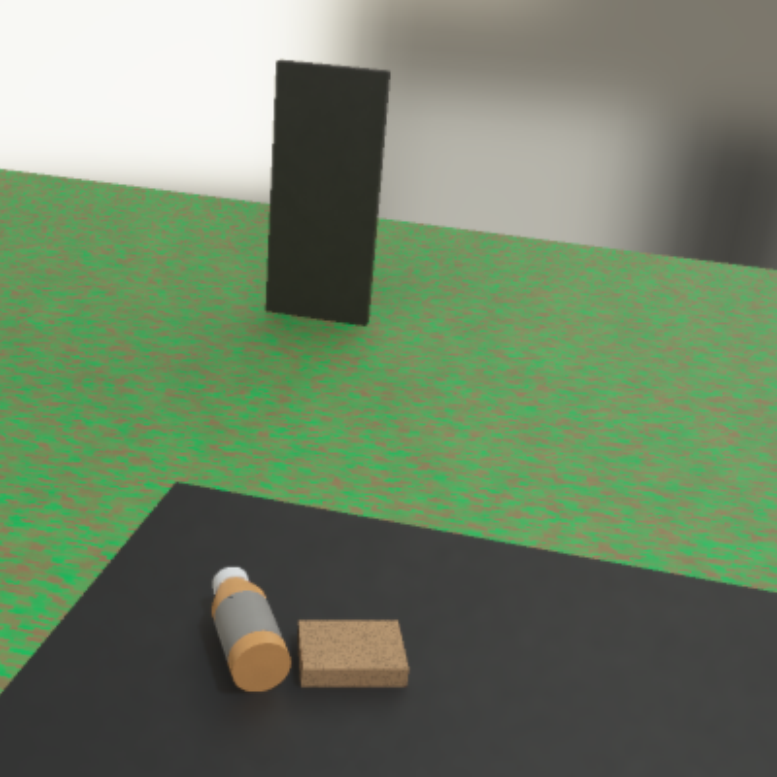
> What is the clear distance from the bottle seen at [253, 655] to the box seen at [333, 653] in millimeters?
9 millimeters
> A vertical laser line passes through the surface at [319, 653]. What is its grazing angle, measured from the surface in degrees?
90°
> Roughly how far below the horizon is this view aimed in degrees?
24°
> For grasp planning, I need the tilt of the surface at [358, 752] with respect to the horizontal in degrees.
0°
